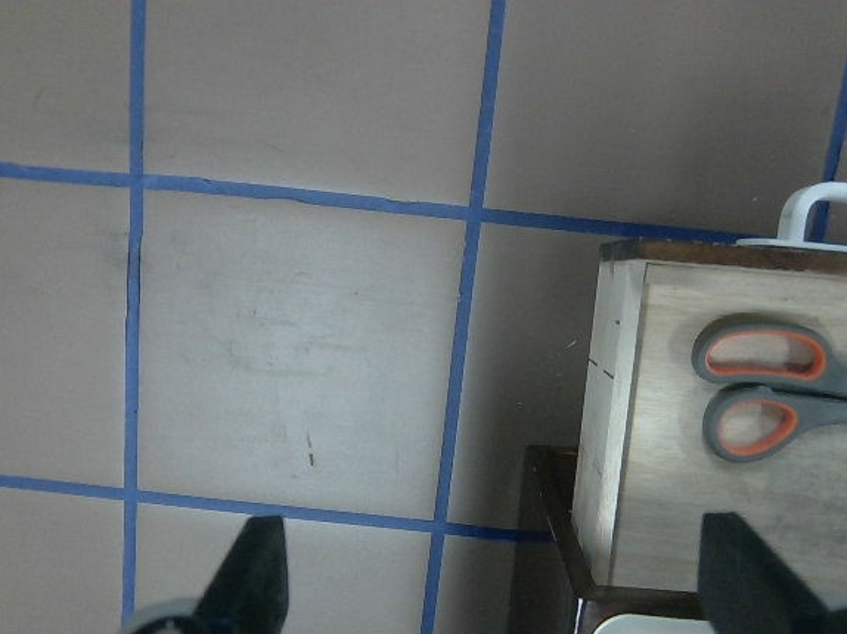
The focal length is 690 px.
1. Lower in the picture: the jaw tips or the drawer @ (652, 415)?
the jaw tips
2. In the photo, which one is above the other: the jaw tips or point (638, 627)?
the jaw tips
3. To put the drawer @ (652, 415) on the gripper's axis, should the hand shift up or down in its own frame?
down
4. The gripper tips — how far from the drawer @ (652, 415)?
244 mm
